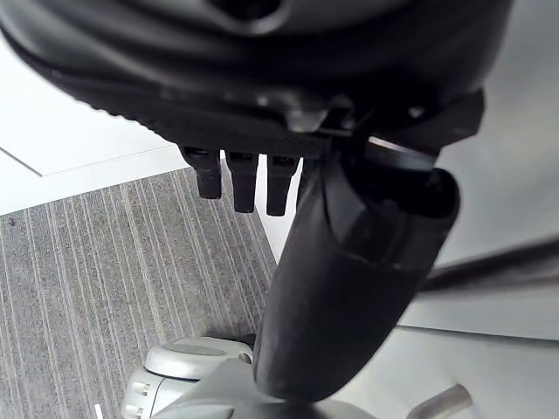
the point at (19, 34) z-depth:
4.5 centimetres
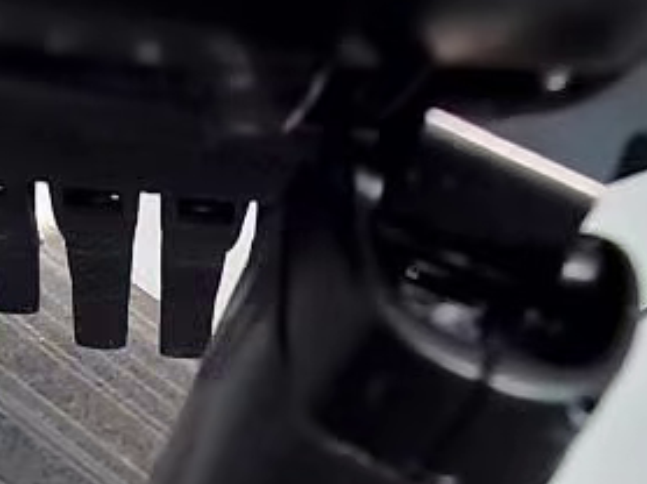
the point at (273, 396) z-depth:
6.2 centimetres
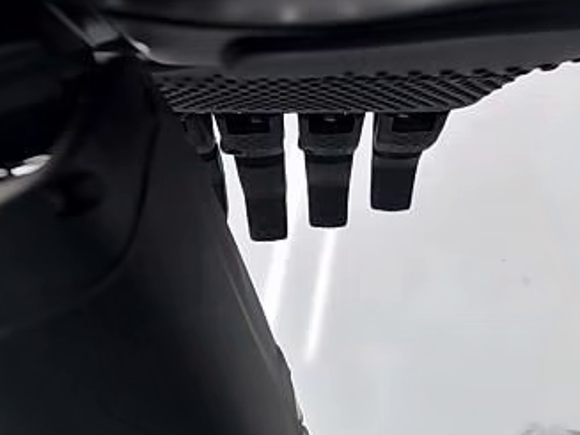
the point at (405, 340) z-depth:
42.4 centimetres
